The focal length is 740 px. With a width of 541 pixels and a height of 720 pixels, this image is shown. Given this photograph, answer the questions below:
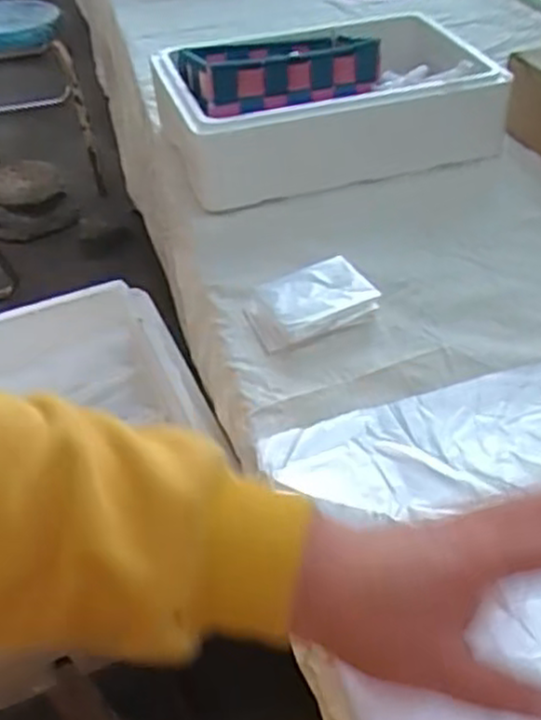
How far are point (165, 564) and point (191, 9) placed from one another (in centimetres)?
107.2

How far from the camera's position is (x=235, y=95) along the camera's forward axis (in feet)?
2.375

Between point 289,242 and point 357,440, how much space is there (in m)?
0.294

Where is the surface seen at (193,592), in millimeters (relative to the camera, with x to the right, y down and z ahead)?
(-32, 97, 308)

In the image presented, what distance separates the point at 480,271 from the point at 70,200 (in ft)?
4.061

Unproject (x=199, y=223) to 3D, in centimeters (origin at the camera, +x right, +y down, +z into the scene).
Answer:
(-6.6, -12.8, 71.3)

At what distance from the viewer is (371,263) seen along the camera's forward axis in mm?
633

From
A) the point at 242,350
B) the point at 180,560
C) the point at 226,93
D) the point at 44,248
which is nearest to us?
the point at 180,560

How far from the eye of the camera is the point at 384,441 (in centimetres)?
49.4

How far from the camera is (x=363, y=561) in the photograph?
0.324 m

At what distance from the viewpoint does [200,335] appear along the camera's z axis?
63.4 cm

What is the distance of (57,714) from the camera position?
0.797m

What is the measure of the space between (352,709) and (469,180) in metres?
0.539

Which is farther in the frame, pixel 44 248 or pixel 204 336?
pixel 44 248

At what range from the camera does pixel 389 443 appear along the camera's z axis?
1.615ft

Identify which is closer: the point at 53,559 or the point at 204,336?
the point at 53,559

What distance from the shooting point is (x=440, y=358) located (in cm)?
54.7

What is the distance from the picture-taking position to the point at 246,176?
70.2cm

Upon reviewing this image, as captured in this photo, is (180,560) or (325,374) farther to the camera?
(325,374)

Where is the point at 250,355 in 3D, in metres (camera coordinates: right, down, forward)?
(-0.015, -0.003, 0.572)

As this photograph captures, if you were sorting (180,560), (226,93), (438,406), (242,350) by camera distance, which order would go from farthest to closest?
(226,93) > (242,350) > (438,406) > (180,560)

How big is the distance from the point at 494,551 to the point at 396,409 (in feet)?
0.666

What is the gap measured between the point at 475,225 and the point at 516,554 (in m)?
0.416
